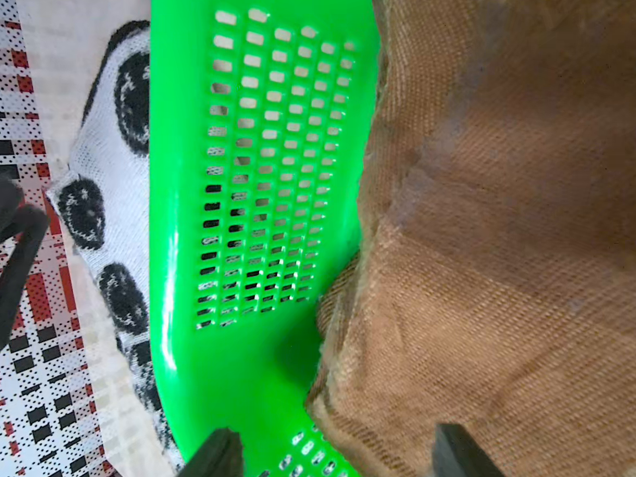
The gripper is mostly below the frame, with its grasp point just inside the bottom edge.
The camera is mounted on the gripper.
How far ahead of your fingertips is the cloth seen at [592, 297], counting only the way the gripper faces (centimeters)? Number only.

3.1

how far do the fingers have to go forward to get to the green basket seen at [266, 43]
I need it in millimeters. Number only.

97

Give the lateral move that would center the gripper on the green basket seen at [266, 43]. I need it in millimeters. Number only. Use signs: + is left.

+25

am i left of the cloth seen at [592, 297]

yes

